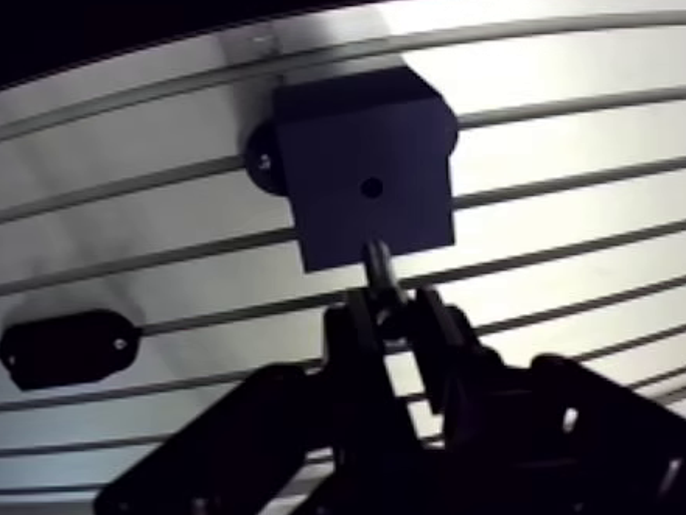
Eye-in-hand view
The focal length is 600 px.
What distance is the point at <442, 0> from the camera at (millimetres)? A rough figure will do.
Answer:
293
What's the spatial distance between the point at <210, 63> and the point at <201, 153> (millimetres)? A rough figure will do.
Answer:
51
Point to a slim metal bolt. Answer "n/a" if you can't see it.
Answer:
<380, 266>
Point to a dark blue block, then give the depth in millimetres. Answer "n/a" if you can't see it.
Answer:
<369, 173>, 263 mm
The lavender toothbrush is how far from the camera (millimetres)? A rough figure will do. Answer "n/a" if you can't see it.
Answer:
n/a
